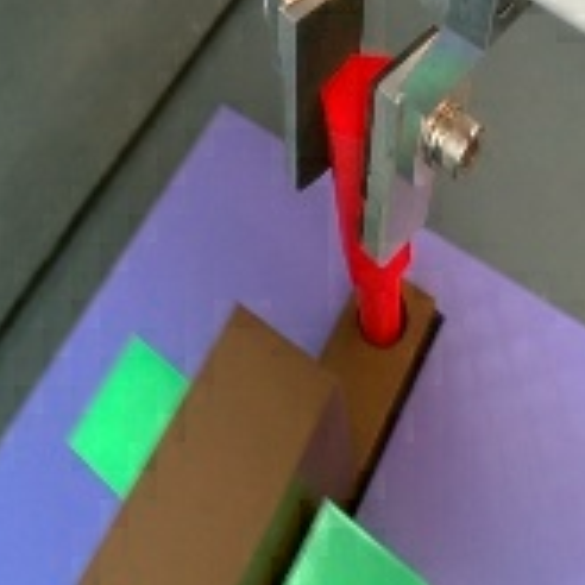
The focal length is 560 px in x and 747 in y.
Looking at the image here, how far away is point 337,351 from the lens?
0.676ft

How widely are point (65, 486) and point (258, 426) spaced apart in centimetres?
12.3

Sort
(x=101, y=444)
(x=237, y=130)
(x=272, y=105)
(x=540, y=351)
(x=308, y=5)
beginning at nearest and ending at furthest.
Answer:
(x=308, y=5), (x=101, y=444), (x=540, y=351), (x=237, y=130), (x=272, y=105)

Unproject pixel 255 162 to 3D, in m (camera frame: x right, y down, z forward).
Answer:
(-0.017, -0.045, 0.258)

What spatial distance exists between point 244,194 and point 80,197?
0.127 m

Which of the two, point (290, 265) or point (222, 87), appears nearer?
point (290, 265)

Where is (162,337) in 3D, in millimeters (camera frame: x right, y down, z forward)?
(-53, 14, 232)

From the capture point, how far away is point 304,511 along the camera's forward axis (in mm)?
140

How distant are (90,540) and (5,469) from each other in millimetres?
45

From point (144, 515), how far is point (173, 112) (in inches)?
10.38

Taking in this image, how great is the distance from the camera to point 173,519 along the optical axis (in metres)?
0.122

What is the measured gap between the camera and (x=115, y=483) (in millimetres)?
153

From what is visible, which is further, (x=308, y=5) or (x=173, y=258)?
(x=173, y=258)

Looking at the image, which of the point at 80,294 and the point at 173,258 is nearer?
the point at 173,258

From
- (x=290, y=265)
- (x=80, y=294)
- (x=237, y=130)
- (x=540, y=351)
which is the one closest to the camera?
(x=540, y=351)

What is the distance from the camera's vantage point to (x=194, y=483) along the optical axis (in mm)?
124

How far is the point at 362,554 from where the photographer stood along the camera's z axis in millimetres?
136

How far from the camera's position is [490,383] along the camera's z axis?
203 mm

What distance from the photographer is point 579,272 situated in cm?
27.1

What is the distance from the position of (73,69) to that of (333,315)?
0.202 metres

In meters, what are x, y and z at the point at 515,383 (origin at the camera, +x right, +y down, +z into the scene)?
(0.082, 0.025, 0.201)

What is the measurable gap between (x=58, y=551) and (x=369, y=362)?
12.5cm

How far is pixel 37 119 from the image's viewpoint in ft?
1.035
